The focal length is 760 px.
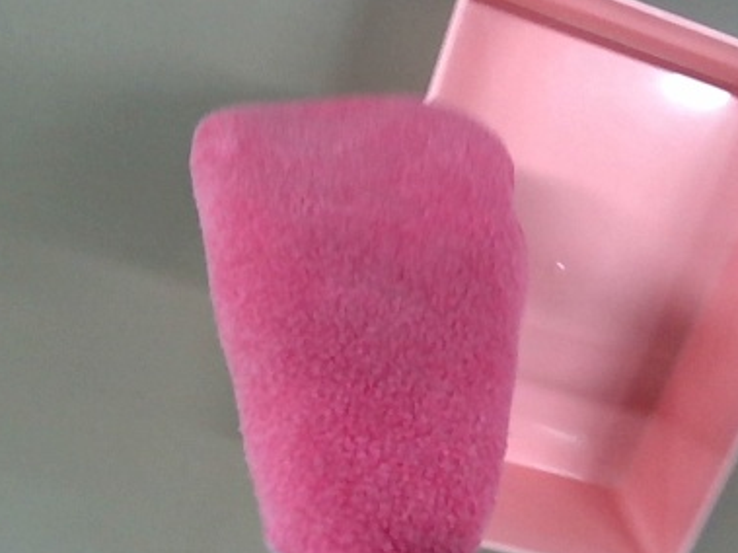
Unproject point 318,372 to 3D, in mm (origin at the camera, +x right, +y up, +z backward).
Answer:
(-9, -18, -144)

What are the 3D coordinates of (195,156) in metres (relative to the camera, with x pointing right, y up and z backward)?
(-0.042, 0.029, -0.191)

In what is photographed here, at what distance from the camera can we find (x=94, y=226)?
20.13 inches

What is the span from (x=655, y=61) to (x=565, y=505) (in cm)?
30.1

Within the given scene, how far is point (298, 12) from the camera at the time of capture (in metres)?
0.468

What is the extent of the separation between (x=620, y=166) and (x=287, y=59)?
22.1 centimetres

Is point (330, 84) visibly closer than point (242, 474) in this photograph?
Yes

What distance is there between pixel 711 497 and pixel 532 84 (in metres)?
0.280

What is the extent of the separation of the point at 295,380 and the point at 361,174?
61 mm

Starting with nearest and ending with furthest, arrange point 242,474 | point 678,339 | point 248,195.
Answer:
point 248,195, point 678,339, point 242,474

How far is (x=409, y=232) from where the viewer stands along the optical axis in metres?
0.170

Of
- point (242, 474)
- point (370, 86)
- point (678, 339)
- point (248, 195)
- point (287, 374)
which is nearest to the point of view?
point (287, 374)

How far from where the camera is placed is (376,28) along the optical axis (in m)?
0.467

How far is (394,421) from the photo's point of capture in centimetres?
13.7

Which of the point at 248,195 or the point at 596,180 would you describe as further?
the point at 596,180

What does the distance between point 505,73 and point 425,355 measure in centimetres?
35.7

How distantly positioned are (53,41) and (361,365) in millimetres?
416

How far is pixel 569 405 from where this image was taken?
1.730ft

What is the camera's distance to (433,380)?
14.4 cm

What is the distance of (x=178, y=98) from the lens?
0.486 metres

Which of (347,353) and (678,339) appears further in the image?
(678,339)

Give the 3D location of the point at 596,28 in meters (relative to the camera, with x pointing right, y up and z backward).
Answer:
(0.133, 0.145, -0.434)

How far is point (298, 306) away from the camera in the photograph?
0.154m
